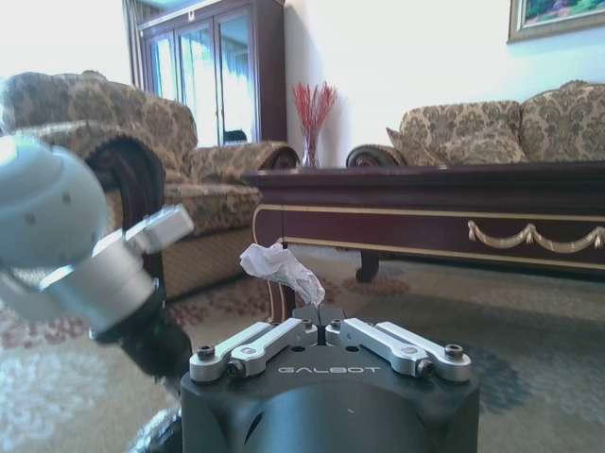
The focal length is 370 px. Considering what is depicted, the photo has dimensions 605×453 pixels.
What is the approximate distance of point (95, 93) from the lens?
170.8cm

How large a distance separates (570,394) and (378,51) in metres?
2.74

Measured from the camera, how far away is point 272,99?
3.23 m

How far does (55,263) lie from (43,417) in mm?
722

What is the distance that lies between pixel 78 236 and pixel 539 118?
8.428 ft

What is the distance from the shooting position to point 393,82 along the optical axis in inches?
113.43

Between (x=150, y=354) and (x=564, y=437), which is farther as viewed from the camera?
(x=564, y=437)

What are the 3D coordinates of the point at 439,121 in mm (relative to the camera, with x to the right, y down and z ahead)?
(936, -719, 2454)

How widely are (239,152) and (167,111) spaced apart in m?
0.51

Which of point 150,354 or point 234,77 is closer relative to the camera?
point 150,354

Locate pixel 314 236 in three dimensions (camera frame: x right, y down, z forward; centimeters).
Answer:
(4.4, 2.0, 101.9)

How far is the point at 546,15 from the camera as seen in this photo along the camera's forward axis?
2.32m

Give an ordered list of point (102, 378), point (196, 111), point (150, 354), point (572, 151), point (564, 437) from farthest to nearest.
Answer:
1. point (196, 111)
2. point (572, 151)
3. point (102, 378)
4. point (564, 437)
5. point (150, 354)

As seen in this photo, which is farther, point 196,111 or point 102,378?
point 196,111

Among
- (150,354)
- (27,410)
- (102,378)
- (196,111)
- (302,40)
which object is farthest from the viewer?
(196,111)

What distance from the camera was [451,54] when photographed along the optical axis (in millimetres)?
2638

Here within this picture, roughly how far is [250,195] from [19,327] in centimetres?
96.1

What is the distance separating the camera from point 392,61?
112.67 inches

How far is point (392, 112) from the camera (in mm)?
2920

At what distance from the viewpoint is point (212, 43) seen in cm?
328.0

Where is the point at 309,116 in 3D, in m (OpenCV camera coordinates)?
(0.095, -0.948, 3.115)

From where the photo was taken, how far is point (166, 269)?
1.37m

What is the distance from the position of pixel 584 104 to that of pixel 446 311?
1644 millimetres
